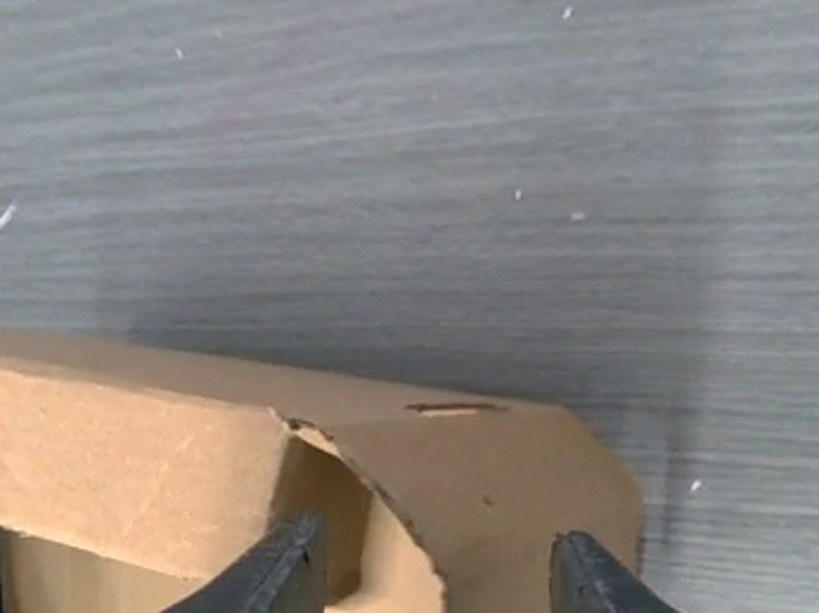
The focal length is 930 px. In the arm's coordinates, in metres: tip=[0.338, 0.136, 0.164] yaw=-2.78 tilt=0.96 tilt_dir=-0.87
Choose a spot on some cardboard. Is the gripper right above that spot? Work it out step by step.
Cardboard: pixel (133, 467)
Where the gripper would land: (483, 533)
Offset right in the image ≈ -0.052 m
Offset up in the image ≈ 0.012 m
Image right, in the arm's axes = (cos(yaw), sin(yaw)) = (cos(-2.78), sin(-2.78)) = (-0.935, -0.354)
Image up, in the arm's axes = (-sin(yaw), cos(yaw)) = (0.354, -0.935)
Move = offset right · image right + offset up · image up = -0.052 · (-0.935, -0.354) + 0.012 · (0.354, -0.935) = (0.053, 0.007) m
New position = tip + move = (0.338, 0.136) + (0.053, 0.007) = (0.391, 0.143) m
Length of the move = √(0.053² + 0.007²) = 0.053 m
Lined up (within 0.02 m)? 0.053 ≥ 0.02, so no
